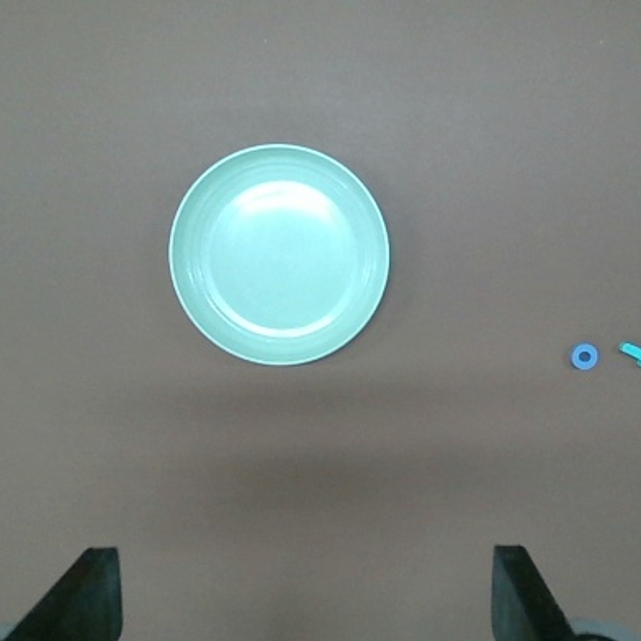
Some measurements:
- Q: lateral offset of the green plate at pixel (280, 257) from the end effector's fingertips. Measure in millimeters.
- left 53 mm
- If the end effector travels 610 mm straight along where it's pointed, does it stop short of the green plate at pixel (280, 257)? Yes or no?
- no
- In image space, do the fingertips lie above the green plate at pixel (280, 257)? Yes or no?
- no
